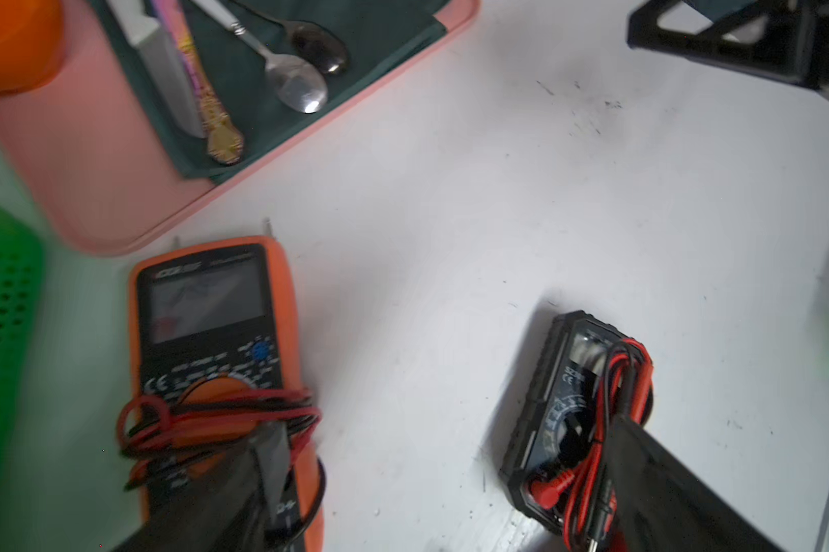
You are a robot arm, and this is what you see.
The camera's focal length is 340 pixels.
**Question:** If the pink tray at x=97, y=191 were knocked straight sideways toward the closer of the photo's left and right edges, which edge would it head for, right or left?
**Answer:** Left.

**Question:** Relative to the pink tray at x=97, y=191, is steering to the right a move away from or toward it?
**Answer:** Away from.

